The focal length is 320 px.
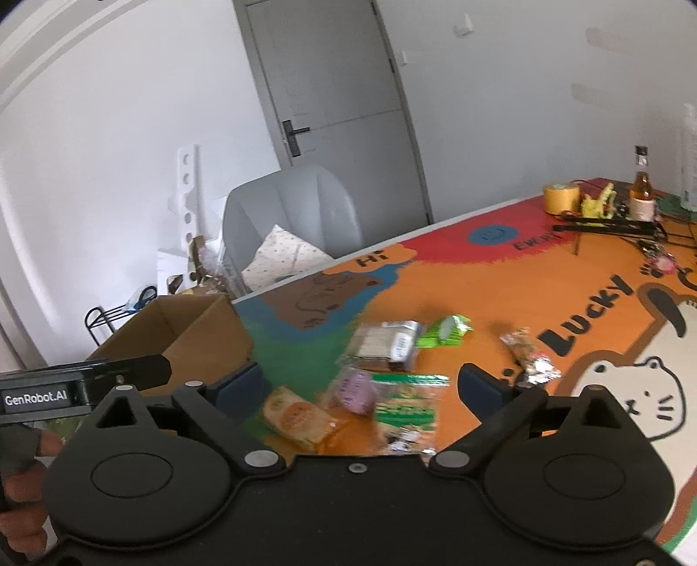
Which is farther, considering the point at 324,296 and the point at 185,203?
the point at 185,203

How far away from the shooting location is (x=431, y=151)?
1.849 m

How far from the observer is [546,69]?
0.764 meters

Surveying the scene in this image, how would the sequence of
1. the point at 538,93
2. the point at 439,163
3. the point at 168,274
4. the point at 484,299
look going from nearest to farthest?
the point at 484,299
the point at 538,93
the point at 168,274
the point at 439,163

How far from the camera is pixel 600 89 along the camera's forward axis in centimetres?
60.8

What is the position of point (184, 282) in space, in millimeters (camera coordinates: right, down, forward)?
(-1057, -32, 1784)

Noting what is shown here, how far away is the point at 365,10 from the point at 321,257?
1766mm

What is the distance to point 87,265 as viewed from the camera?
5.521 feet

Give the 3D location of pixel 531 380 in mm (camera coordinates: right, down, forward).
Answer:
(151, 81, 247)

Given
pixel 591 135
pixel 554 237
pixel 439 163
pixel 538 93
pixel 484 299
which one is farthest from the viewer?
pixel 439 163

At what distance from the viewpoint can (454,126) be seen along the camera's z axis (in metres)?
1.492

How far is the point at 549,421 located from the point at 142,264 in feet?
7.484

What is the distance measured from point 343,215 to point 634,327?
0.968 meters

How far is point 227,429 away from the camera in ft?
0.212

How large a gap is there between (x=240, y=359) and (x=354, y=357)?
132mm

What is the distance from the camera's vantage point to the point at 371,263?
0.572 meters

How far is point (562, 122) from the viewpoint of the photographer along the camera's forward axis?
32.38 inches

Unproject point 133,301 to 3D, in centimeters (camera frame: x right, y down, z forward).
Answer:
(-134.1, 8.5, 161.2)

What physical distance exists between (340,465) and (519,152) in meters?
1.365

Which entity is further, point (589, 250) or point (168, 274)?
point (168, 274)

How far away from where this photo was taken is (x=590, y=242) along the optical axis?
42.7 centimetres

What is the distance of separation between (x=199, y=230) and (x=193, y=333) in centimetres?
172.4

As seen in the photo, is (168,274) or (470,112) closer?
(470,112)
